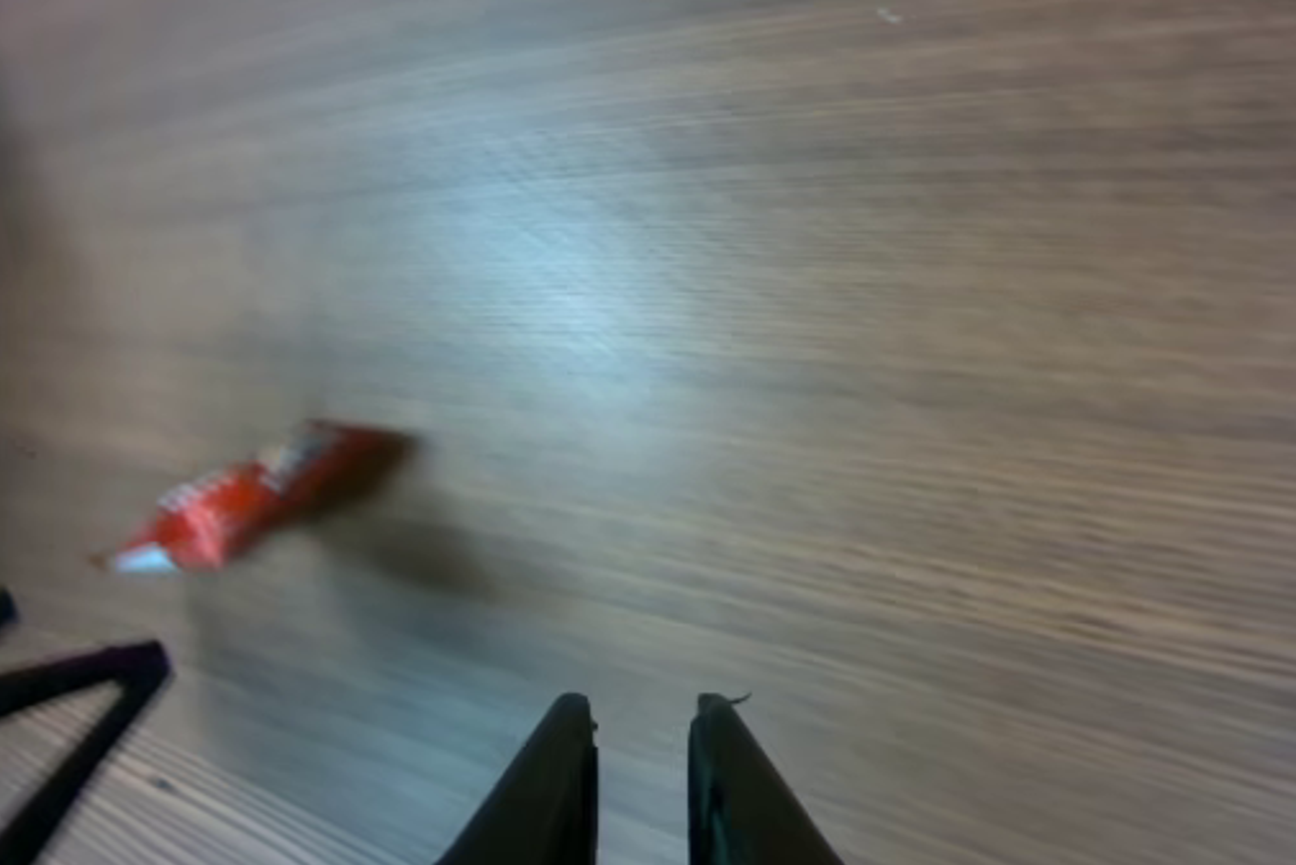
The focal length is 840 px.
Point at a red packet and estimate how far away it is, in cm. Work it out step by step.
Pixel: (242, 501)
Edges: (234, 465), (266, 529)
Apparent size = sqrt((266 - 234)^2 + (529 - 465)^2) = 72 px
True size: about 2.6 cm
Distance from the camera = focal length * true size / apparent size = 840 * 2.6 / 72 = 30.3 cm
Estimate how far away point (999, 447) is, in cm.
19.7
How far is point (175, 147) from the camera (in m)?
0.33
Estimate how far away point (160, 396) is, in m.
0.34
